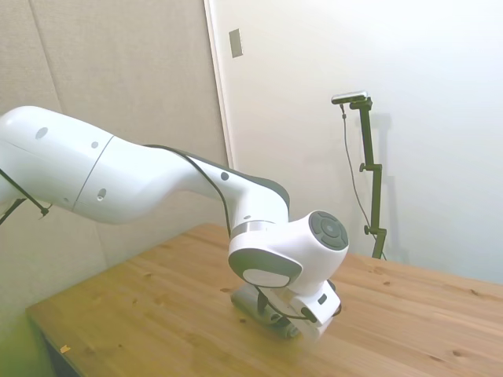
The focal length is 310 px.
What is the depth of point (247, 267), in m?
0.442
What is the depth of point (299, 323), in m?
0.583
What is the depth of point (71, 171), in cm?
33.7
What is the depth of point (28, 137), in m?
0.325
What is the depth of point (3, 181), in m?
0.323
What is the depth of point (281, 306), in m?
0.601
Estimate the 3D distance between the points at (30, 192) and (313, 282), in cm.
39.8
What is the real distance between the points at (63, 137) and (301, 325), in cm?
49.7
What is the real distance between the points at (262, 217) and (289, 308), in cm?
22.1
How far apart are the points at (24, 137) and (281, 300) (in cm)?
48.0
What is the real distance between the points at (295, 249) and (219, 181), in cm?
15.8
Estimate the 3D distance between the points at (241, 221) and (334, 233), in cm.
14.0
